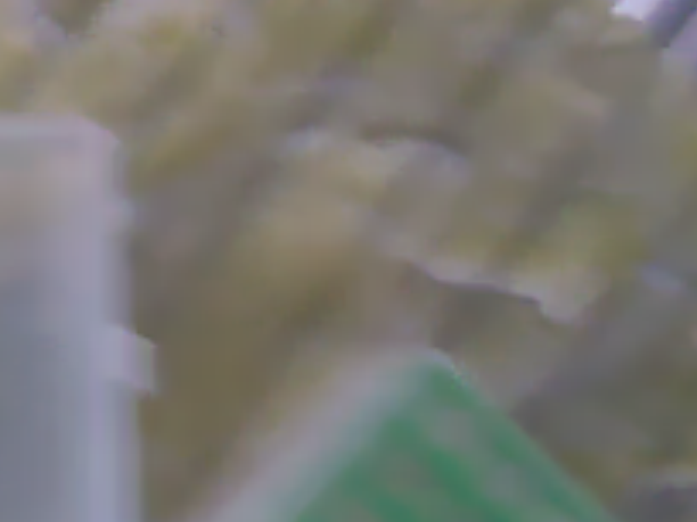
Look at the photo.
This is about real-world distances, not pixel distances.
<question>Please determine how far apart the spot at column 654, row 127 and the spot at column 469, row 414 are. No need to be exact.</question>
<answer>18 cm</answer>
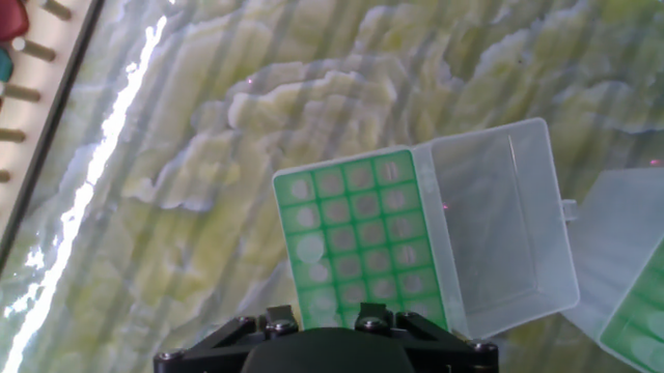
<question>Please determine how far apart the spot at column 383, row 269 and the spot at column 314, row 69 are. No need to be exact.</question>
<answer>20 cm</answer>
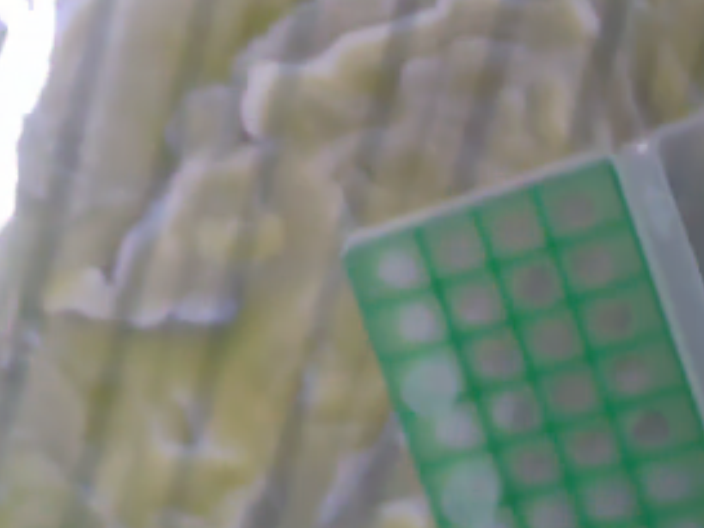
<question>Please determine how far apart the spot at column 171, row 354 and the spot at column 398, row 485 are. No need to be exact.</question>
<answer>11 cm</answer>
